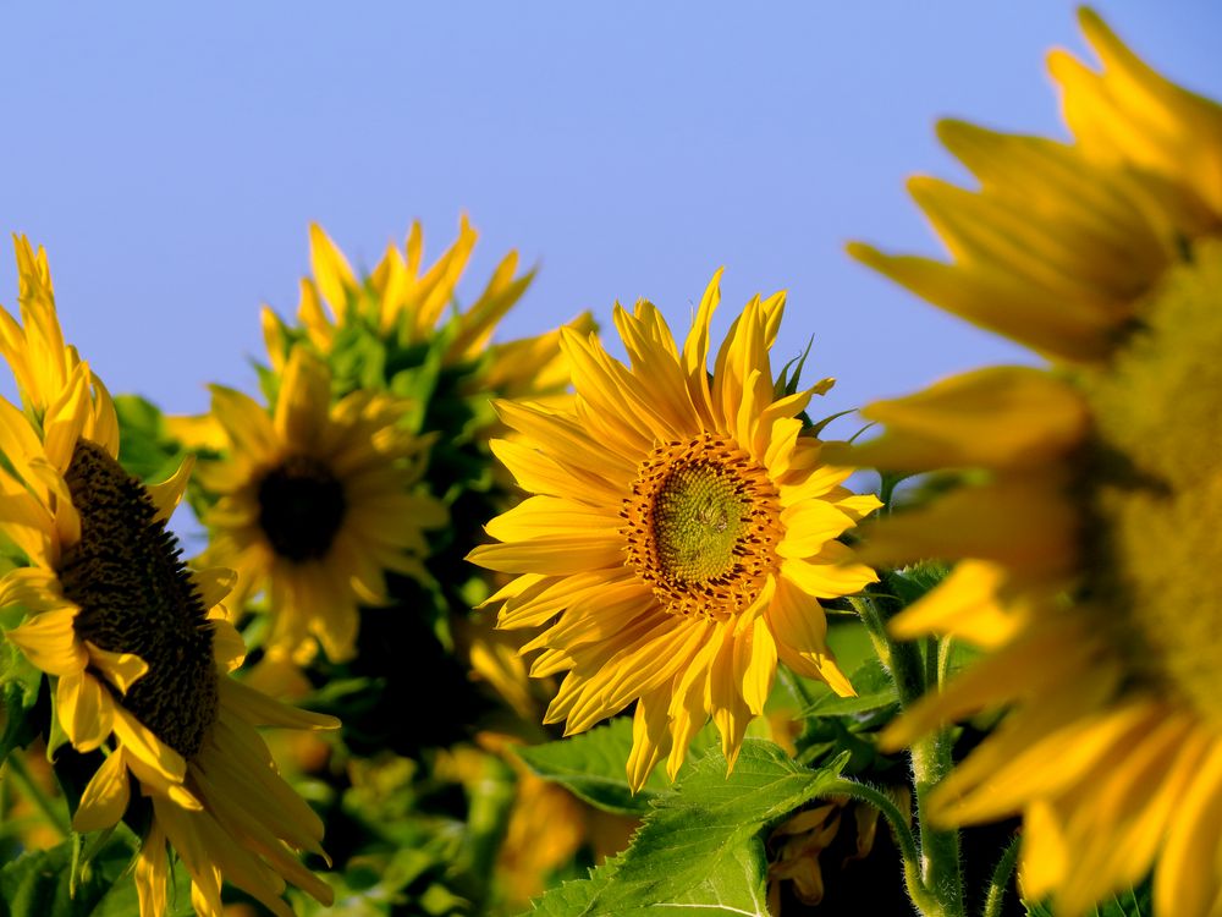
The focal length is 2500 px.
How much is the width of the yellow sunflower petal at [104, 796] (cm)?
1.6 cm
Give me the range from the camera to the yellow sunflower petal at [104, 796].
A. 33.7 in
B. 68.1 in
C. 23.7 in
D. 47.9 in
A
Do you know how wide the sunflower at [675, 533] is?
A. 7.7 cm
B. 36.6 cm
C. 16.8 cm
C
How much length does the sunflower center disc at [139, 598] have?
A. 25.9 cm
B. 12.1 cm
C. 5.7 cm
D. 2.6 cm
B
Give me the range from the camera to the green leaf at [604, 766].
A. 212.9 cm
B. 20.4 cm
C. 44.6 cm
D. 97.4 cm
D
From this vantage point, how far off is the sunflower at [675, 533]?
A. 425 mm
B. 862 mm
B
